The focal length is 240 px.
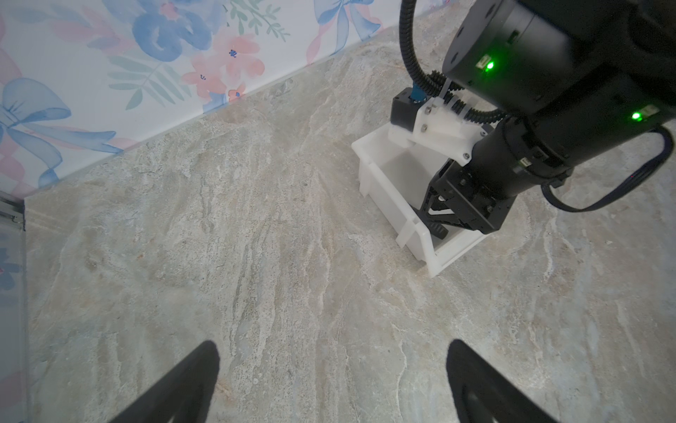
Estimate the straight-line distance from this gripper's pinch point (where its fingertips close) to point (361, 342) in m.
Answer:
0.214

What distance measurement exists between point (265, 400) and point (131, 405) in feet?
0.841

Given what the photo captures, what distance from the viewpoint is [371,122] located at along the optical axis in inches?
16.08

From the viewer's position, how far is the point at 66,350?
29.7cm

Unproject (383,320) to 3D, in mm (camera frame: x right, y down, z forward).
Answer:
(60, 124, 292)

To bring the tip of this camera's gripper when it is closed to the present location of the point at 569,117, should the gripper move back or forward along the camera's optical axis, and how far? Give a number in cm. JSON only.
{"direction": "forward", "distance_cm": 5.4}

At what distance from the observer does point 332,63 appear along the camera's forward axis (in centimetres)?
46.7

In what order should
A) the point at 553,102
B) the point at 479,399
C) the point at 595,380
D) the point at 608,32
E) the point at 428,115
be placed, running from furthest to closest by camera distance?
the point at 595,380
the point at 428,115
the point at 553,102
the point at 608,32
the point at 479,399

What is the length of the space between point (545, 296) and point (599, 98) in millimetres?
247

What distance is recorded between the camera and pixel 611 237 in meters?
0.311

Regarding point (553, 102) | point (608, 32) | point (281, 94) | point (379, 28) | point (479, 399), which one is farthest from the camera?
point (379, 28)

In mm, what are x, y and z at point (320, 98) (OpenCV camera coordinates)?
(-26, -196, 436)

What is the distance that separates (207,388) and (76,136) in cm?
49.3

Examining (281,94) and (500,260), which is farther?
(281,94)

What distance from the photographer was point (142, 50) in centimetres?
34.0

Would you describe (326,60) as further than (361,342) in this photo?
Yes

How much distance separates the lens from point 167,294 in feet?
1.042

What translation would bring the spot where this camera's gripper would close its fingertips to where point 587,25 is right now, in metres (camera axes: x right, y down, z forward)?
(0.124, -0.136, 0.020)

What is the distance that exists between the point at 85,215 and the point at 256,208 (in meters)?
0.274

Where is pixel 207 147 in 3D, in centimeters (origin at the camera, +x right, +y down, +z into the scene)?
(-21.9, -10.5, 40.8)

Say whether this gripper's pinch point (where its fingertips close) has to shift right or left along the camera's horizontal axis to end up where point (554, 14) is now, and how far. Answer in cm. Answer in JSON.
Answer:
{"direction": "right", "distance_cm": 10.9}

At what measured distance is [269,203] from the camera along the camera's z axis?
14.18 inches

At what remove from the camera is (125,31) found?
320mm

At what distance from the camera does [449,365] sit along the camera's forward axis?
0.310ft

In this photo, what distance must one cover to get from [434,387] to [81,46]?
0.589 metres

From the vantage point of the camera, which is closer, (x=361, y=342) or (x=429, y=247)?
(x=429, y=247)

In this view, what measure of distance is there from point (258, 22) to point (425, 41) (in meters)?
0.323
